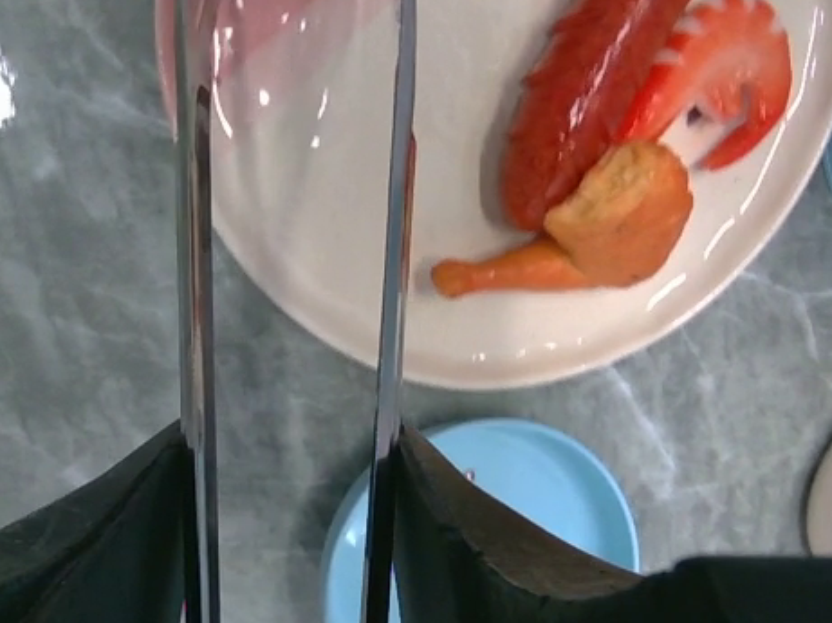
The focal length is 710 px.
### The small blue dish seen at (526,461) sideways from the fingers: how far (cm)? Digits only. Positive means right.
7.9

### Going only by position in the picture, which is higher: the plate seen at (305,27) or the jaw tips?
the plate seen at (305,27)

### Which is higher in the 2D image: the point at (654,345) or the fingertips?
the point at (654,345)

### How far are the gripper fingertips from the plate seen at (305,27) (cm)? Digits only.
11.3

